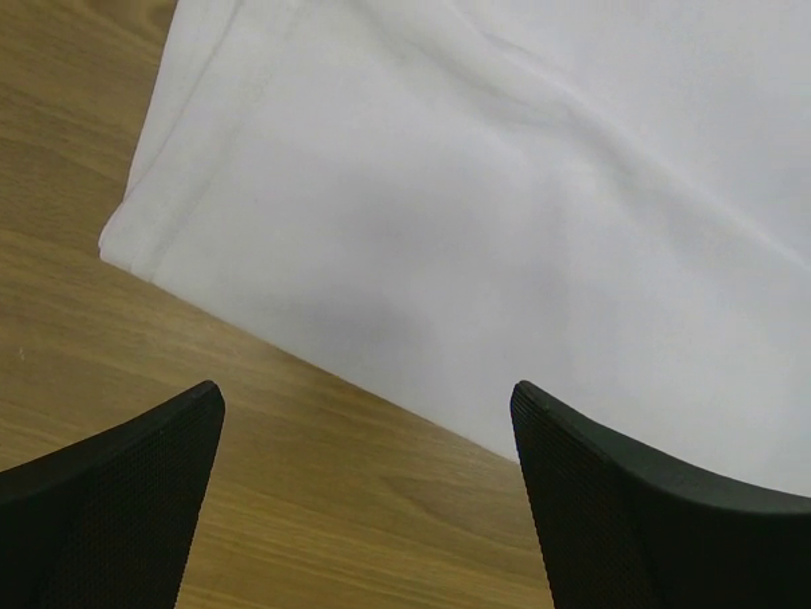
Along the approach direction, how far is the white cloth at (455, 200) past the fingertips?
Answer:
0.080 meters.
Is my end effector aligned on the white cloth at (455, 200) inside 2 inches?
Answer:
Yes.
